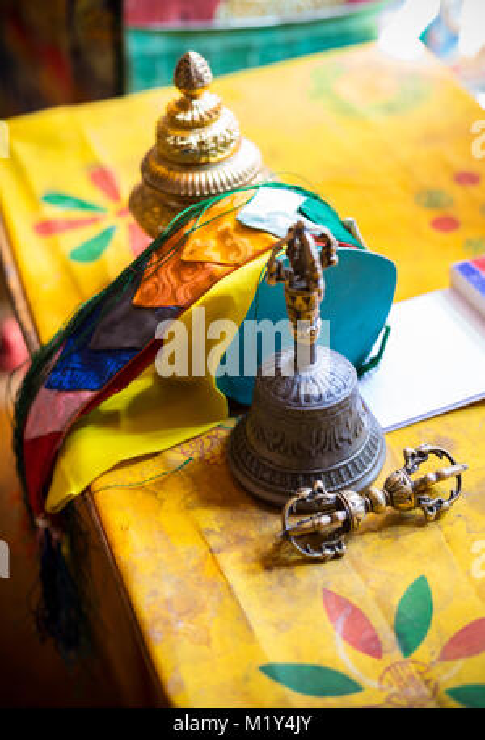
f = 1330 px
Length of the brass ritual bell at (x=306, y=396)? A rough figure will do. Answer: 17 centimetres.
Out of the brass ritual bell at (x=306, y=396) and the embossed metal lid, which is closer in? Answer: The brass ritual bell.
Based on this photo, what's the distance between the orange fabric at (x=201, y=256) and the embossed metal lid at (x=193, y=151)? A rough figure will do. Answer: 12 centimetres.
What's the straight distance from the brass ritual bell at (x=306, y=396) over to the blue fabric at (x=338, y=307)? A rough figure will do. Answer: 10 centimetres.
Depth estimate for the blue fabric at (x=338, y=307), please. A rough figure will do. Answer: 89 centimetres.
